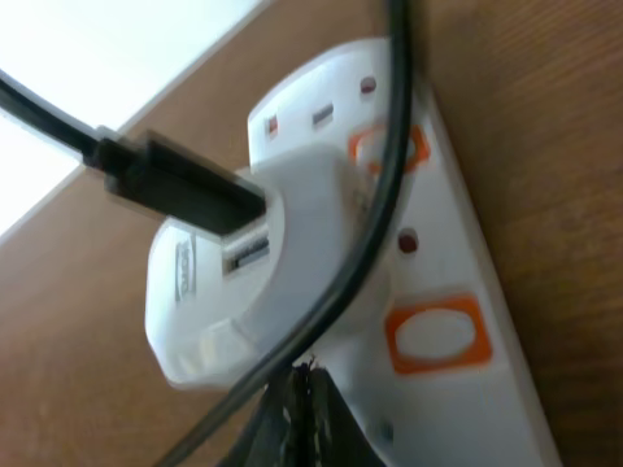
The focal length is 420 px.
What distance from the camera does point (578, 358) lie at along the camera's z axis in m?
0.099

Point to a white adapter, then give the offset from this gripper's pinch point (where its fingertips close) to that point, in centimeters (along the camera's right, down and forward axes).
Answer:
(221,280), offset (-2.0, -2.3, 0.5)

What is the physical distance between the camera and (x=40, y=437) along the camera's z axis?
0.259 metres

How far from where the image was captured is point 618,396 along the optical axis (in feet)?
0.306

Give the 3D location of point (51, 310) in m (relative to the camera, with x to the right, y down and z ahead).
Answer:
(-0.194, 0.058, 0.310)

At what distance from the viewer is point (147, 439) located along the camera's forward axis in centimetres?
19.2

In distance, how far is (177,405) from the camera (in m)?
0.186

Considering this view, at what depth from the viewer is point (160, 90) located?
0.297 metres

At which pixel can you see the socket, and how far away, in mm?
[454,260], 101 mm

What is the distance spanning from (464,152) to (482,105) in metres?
0.017

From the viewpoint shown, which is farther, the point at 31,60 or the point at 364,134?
the point at 31,60

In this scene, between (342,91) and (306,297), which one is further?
(342,91)

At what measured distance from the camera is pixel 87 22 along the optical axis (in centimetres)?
24.5

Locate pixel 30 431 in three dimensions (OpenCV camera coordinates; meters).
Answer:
(-0.184, 0.129, 0.271)

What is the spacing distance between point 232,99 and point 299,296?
0.173 metres

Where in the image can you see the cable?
(388, 197)

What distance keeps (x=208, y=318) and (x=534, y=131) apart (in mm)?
105

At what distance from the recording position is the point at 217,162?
8.82 inches

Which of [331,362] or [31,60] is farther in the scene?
[31,60]

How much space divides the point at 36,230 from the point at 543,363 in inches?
16.85
